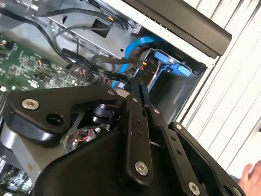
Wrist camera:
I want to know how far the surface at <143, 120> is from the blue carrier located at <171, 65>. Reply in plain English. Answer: I'd say 13.7 centimetres.
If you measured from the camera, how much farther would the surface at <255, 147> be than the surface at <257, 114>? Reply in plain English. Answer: Just about 11.4 centimetres.
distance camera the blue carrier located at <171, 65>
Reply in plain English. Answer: Approximately 21.6 centimetres.
